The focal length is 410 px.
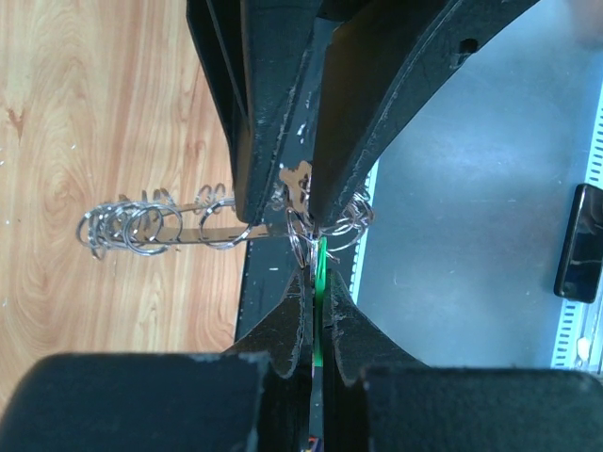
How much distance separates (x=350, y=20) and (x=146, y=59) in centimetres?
29.2

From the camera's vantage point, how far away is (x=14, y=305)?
14.00 inches

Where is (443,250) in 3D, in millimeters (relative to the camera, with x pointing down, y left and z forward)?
(29, -174, 489)

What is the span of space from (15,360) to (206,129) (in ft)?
0.860

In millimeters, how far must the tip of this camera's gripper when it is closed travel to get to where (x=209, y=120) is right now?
285

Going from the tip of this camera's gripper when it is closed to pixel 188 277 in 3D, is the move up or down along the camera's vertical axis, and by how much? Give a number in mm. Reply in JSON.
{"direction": "down", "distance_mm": 31}

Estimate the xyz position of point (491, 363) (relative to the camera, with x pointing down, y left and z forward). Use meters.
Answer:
(0.186, -0.257, 0.533)

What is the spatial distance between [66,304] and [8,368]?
0.229 feet

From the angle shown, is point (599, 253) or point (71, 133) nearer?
point (71, 133)

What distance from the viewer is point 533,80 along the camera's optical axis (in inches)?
20.07

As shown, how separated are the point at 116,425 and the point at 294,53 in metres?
0.091

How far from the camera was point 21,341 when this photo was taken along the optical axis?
0.360m

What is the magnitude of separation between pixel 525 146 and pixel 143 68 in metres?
0.458

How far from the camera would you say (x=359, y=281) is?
1.495ft

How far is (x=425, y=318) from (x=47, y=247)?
0.404 meters

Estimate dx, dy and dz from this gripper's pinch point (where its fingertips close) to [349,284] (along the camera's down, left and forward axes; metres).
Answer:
(0.047, -0.047, 0.303)

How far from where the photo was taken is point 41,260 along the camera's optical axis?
359 mm

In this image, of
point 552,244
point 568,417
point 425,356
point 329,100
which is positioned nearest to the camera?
point 568,417

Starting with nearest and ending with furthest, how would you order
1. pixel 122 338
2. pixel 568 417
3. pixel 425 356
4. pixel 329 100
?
1. pixel 568 417
2. pixel 329 100
3. pixel 122 338
4. pixel 425 356

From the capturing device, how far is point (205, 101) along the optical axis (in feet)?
1.272

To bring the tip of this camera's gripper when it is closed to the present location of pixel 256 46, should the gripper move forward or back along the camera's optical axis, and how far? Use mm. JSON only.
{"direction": "back", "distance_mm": 52}

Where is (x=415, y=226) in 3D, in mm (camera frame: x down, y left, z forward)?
(1, -134, 472)

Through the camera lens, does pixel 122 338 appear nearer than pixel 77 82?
No

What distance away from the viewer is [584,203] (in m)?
0.548

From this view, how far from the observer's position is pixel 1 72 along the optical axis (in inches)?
13.24

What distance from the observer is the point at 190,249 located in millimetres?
396

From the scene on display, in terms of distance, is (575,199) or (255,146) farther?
(575,199)
